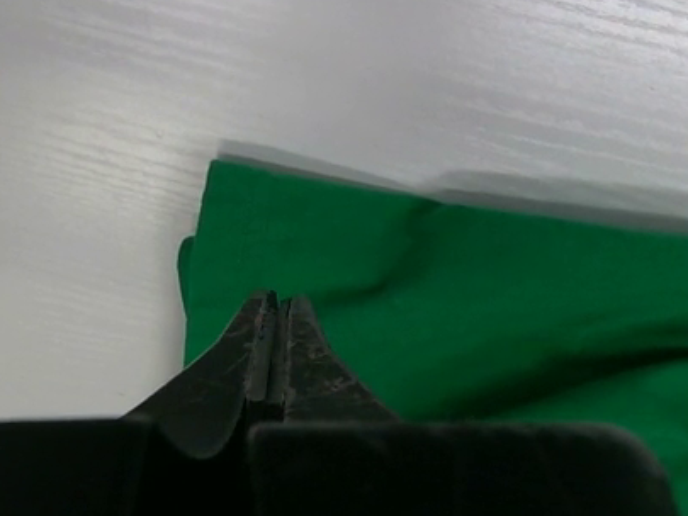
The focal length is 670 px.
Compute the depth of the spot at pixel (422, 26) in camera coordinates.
20.0 cm
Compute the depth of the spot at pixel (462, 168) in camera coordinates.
22.0 cm
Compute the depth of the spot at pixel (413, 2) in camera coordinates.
19.6 cm
